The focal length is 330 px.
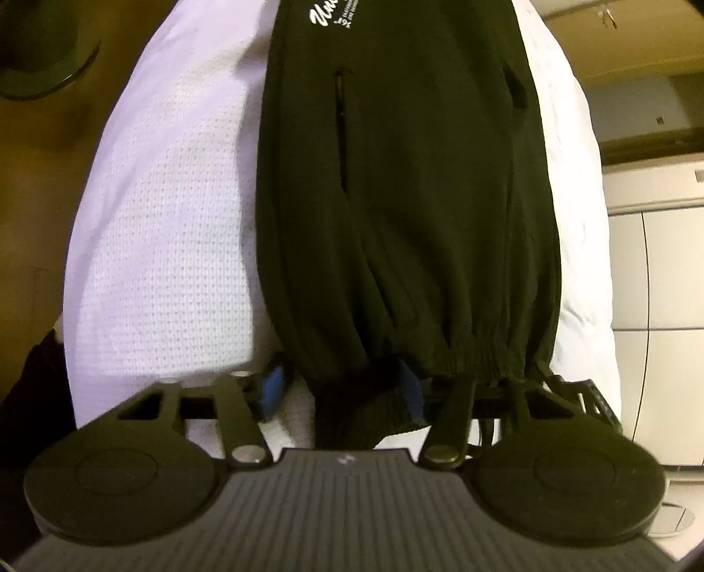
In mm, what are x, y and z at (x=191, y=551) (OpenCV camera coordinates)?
(-24, 42, 35)

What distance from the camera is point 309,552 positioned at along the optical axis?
3.9 centimetres

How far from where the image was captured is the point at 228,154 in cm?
12.3

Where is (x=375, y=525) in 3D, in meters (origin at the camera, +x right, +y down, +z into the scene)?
(0.005, 0.040, 0.045)

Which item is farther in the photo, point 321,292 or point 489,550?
point 321,292

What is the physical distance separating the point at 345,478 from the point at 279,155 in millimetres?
113

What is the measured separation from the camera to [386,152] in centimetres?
15.4

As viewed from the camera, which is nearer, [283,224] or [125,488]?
[125,488]

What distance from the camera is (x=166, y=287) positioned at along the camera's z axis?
0.373ft

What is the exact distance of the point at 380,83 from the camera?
5.94 inches

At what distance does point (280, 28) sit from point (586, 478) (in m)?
0.188

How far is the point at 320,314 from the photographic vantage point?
132 millimetres

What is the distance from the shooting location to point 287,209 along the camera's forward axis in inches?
4.88

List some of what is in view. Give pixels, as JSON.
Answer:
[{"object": "white bedcover", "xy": [167, 229]}]

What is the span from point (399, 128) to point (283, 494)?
164 mm

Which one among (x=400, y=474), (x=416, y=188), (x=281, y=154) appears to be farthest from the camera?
(x=416, y=188)

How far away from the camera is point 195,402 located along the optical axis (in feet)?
0.290

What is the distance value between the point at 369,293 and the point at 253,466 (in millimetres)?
95
